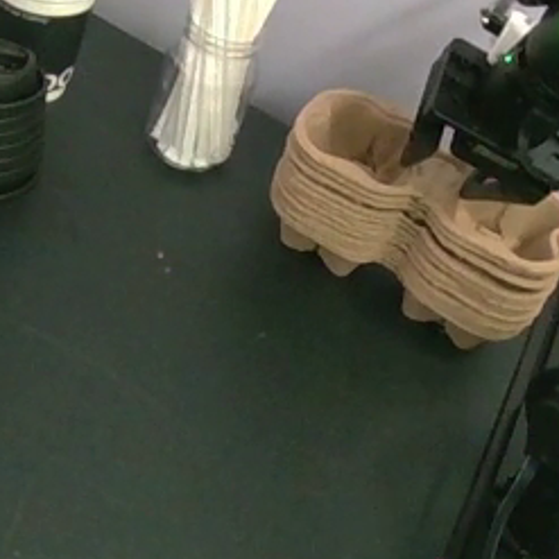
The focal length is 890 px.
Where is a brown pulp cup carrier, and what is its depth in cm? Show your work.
Position in the image: (476, 268)
Edges: (287, 150), (551, 294)
Size in the image = √((551 − 287)² + (294 − 150)²) = 301 px
True size ≈ 20.6 cm
Depth = focal length × true size ÷ size in the image = 890 × 20.6 ÷ 301 = 60.9 cm
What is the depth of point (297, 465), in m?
0.55
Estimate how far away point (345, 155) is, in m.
0.69
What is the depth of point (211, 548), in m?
0.49
